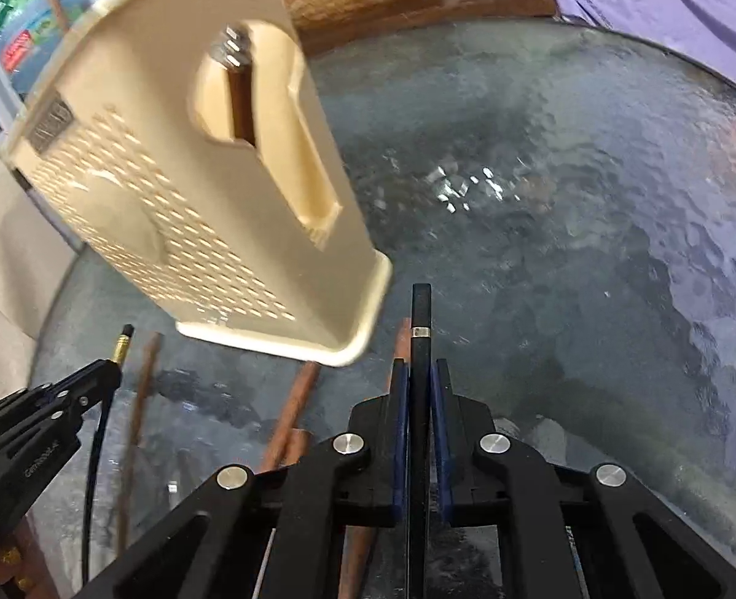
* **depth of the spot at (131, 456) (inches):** 7.1
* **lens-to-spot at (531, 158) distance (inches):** 8.1
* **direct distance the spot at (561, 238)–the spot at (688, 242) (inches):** 2.7
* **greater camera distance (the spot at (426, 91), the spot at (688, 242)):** spot at (426, 91)
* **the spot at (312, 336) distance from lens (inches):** 6.1
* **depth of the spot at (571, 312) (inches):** 5.6
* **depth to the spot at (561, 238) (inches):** 6.5
